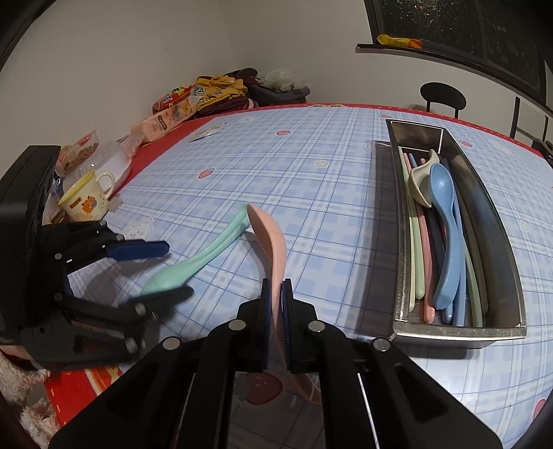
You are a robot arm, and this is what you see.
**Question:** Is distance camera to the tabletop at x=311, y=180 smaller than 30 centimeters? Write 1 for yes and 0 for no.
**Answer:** 1

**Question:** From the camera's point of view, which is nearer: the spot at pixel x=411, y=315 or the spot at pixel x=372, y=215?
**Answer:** spot at pixel x=411, y=315

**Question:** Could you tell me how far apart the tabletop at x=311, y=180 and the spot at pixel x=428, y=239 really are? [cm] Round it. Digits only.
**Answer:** 14

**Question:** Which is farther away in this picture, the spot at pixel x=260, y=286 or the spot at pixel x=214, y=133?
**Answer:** spot at pixel x=214, y=133

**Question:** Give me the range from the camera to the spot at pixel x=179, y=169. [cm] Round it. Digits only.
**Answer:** 35

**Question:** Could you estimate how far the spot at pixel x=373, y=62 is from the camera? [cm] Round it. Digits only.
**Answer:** 78

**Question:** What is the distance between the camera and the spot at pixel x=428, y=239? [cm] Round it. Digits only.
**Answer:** 14

